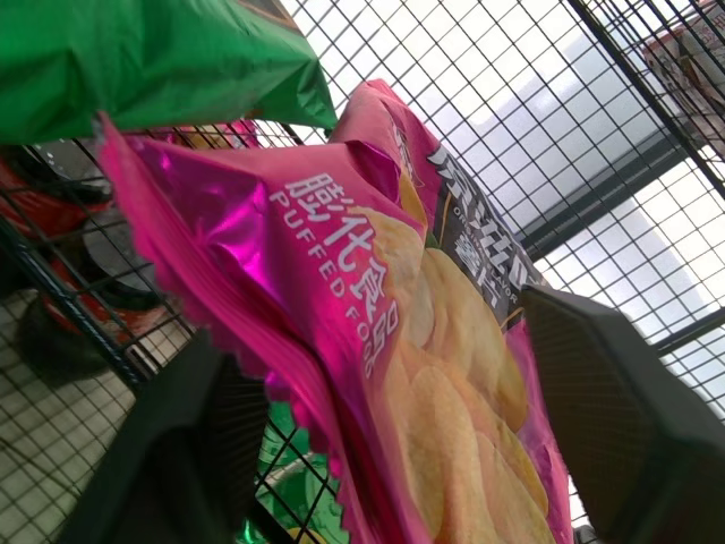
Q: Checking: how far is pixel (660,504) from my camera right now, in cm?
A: 6.3 cm.
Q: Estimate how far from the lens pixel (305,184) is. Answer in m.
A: 0.073 m.
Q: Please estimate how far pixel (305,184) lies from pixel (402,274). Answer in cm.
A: 2.6 cm.
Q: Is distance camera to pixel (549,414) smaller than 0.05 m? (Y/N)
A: N.
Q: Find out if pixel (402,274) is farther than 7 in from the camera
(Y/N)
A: N.
